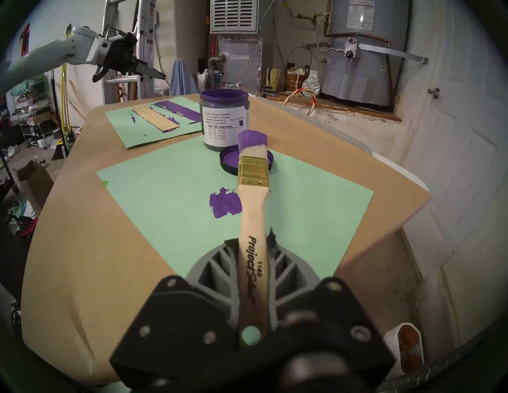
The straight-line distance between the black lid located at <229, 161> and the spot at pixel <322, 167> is 13.2 centimetres.
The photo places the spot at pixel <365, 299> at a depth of 83.7 centimetres.
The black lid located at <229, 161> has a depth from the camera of 25.6 centimetres.
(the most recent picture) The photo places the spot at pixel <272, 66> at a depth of 185.7 centimetres.
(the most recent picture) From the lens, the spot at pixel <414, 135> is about 116.4 centimetres away.
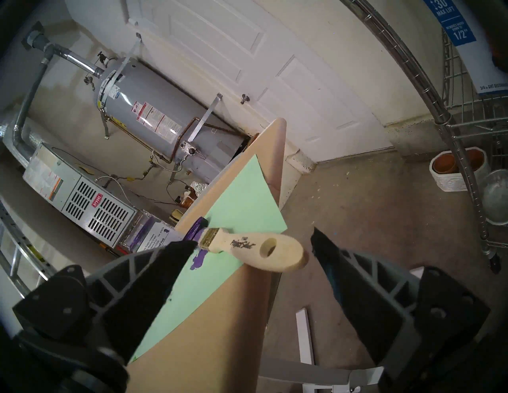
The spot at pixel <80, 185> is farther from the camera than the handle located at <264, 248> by 119.7 centimetres.
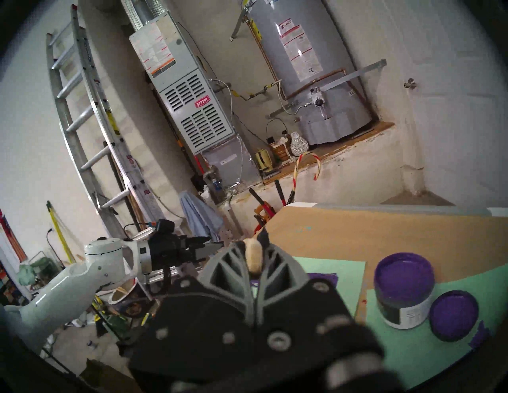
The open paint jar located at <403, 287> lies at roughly 18.8 centimetres from the camera.
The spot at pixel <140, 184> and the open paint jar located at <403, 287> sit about 133.5 centimetres from each other.
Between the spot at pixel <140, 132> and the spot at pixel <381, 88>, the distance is 186.7 centimetres.
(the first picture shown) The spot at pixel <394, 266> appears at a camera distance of 98.3 centimetres.
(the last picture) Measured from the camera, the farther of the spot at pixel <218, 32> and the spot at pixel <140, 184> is the spot at pixel <218, 32>.
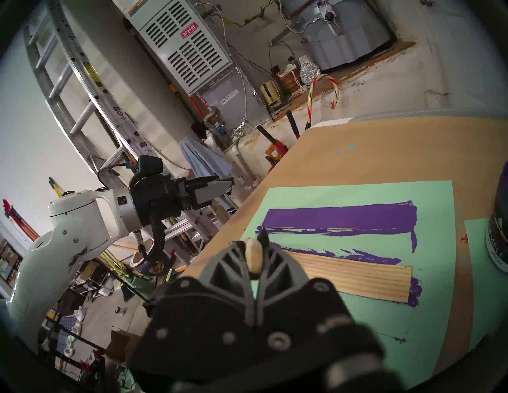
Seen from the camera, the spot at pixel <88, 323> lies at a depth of 193.9 centimetres.
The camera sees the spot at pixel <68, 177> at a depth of 155.3 centimetres.
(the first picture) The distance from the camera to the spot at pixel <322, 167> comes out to 26.7 centimetres.
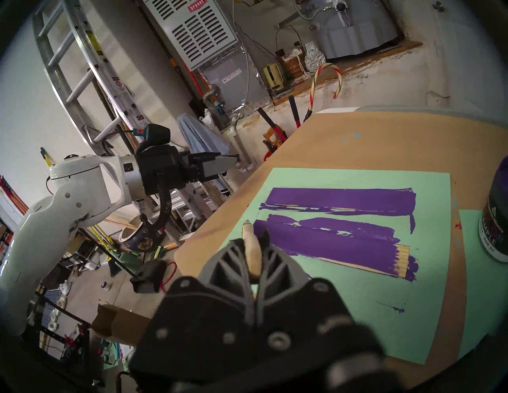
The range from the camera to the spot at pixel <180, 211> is 148.0 centimetres.
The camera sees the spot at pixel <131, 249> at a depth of 171.1 centimetres.
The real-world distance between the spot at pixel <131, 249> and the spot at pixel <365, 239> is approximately 203.2 centimetres.
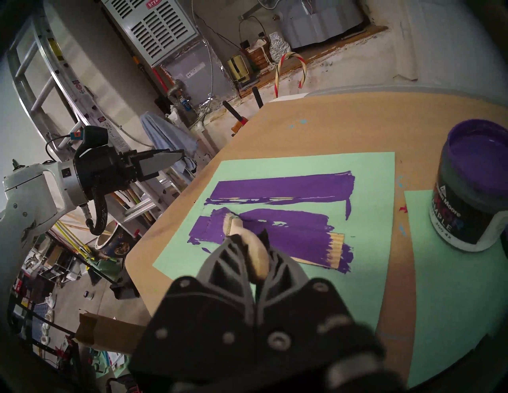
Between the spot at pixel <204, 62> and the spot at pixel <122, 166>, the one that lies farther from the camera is the spot at pixel <204, 62>.
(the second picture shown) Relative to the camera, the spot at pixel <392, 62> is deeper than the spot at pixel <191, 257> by 36.1 centimetres.
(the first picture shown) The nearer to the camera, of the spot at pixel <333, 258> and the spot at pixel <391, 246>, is the spot at pixel <333, 258>.
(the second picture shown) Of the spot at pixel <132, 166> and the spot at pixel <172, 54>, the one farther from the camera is the spot at pixel <132, 166>.
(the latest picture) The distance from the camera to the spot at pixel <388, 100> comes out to 26.9 centimetres.
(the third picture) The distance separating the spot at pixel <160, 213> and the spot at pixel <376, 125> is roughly 180.1 centimetres.
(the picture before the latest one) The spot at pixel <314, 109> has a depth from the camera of 127.1 centimetres.
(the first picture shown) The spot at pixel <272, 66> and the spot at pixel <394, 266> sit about 200.2 centimetres from each other.
